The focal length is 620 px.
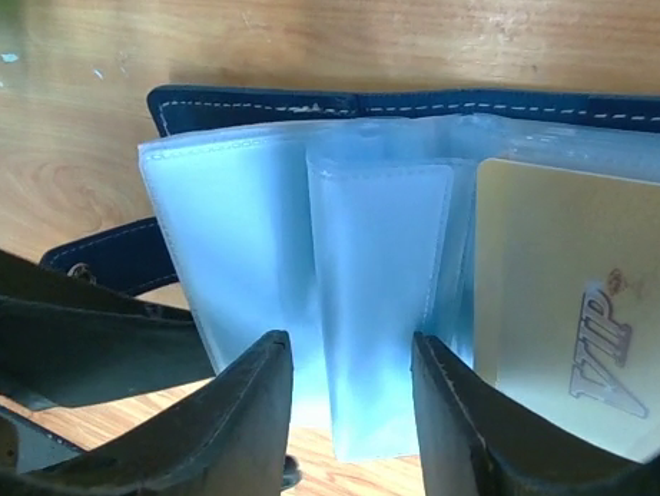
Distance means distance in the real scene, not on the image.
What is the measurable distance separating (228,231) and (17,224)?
140 millimetres

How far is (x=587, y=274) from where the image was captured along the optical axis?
109 millimetres

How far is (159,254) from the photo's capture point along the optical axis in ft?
0.566

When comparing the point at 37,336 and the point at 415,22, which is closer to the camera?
the point at 415,22

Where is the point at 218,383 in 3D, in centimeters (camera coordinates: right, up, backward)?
(-1.9, -2.4, -10.7)

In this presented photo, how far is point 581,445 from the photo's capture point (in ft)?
0.252

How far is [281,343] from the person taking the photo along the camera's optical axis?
0.132 meters

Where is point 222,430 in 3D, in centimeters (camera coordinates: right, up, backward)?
(-1.5, -2.5, -8.5)

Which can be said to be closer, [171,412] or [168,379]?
[171,412]

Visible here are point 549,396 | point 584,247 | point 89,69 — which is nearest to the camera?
point 584,247

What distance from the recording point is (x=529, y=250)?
4.46 inches

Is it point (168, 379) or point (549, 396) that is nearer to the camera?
point (549, 396)

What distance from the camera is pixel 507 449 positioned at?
75mm

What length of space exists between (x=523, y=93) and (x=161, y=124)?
0.094 m

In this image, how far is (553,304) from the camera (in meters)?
0.116

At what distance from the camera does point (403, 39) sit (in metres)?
0.120

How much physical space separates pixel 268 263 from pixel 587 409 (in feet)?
0.252

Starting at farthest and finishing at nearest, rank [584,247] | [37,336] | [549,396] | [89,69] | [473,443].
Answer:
1. [89,69]
2. [37,336]
3. [549,396]
4. [584,247]
5. [473,443]

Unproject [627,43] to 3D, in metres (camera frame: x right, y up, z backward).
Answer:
(0.049, 0.033, -0.099)

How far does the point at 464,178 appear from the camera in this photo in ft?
0.386

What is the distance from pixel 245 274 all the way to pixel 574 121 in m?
0.079

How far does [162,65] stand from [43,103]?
0.058m

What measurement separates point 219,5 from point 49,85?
7.5 cm
